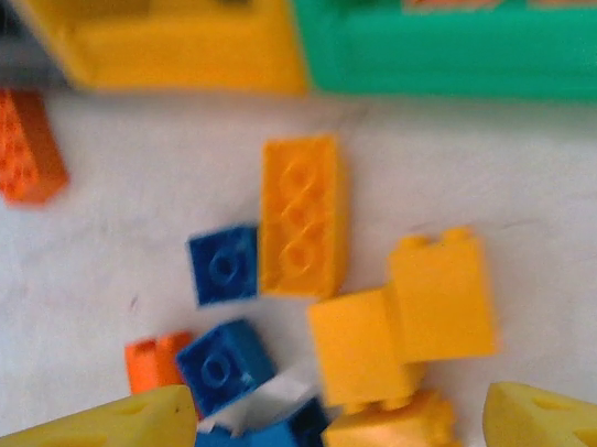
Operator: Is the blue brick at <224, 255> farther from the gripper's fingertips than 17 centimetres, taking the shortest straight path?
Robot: no
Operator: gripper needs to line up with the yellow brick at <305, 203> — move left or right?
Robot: left
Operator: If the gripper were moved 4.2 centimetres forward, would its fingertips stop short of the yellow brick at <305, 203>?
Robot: yes
